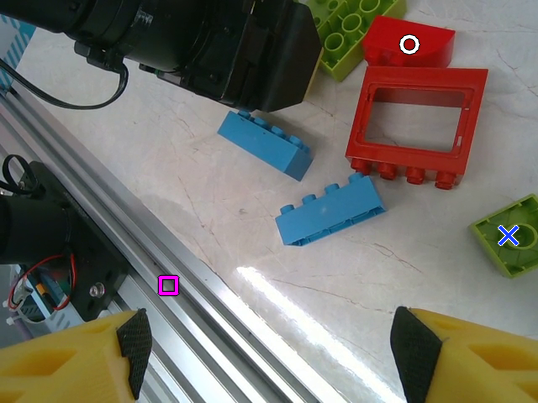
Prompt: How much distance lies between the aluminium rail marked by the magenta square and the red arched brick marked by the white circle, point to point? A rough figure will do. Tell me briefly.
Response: approx 0.25 metres

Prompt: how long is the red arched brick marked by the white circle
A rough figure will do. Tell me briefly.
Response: It's about 0.05 metres long.

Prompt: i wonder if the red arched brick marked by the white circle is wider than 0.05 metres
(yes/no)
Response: No.

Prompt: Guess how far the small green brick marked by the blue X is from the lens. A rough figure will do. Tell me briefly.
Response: It's about 0.17 metres away.

